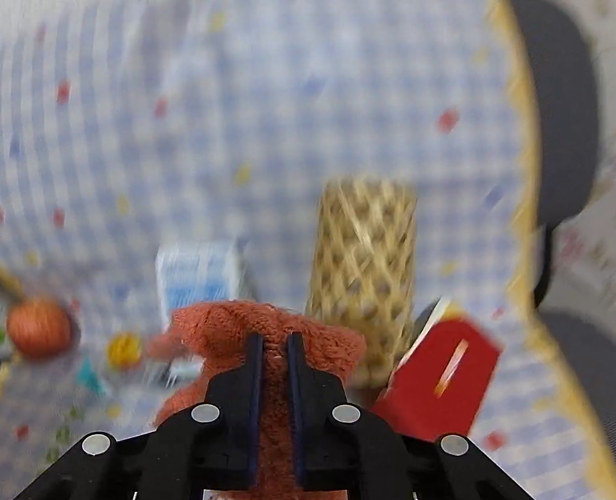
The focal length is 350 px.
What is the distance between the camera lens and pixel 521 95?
0.268 metres

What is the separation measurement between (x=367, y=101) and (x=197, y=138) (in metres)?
0.146

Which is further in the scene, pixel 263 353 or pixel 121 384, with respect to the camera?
pixel 121 384

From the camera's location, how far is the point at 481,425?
0.729 ft

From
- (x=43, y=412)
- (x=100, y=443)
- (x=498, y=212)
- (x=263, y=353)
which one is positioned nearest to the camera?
(x=100, y=443)

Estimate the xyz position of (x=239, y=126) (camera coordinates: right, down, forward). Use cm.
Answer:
(-5.5, -10.3, 27.5)

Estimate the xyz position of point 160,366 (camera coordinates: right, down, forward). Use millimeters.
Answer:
(-132, 106, 286)

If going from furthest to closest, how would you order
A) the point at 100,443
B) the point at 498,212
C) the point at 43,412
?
the point at 498,212, the point at 43,412, the point at 100,443

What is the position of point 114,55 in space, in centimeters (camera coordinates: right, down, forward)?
(-15.8, -16.6, 23.1)

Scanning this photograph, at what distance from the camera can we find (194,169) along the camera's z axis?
0.285 m

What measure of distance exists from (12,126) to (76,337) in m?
0.249

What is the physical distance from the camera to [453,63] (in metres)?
0.264

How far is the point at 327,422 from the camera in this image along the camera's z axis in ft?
0.240

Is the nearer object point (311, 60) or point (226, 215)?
point (311, 60)

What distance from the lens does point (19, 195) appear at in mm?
255

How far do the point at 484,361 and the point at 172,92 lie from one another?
0.344 m

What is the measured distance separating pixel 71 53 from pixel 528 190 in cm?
44.8

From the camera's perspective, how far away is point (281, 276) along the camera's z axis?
33.8 cm

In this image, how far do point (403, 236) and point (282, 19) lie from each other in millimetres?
203

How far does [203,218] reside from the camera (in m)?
0.304

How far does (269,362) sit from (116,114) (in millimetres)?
249

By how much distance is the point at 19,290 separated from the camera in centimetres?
31.3
